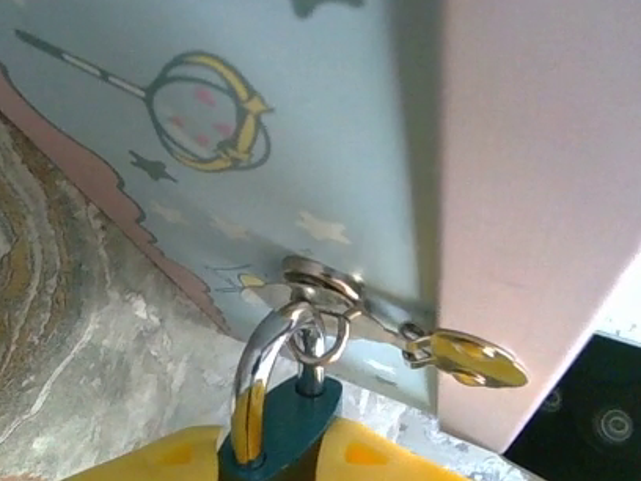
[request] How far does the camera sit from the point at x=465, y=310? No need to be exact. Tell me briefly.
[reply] In camera coordinates, the point at x=465, y=310 has a depth of 79 millimetres.
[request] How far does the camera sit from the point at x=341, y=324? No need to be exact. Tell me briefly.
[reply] In camera coordinates, the point at x=341, y=324 has a depth of 94 millimetres.
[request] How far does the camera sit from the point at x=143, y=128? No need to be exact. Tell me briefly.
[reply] In camera coordinates, the point at x=143, y=128 has a depth of 69 millimetres.
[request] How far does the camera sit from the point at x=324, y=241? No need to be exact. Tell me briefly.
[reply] In camera coordinates, the point at x=324, y=241 has a depth of 77 millimetres.
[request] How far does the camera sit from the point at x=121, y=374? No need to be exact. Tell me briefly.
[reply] In camera coordinates, the point at x=121, y=374 has a depth of 124 millimetres.
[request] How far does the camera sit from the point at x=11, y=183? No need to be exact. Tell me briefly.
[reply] In camera coordinates, the point at x=11, y=183 has a depth of 83 millimetres.
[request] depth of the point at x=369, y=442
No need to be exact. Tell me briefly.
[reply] The camera is separated from the point at x=369, y=442 by 84 millimetres.
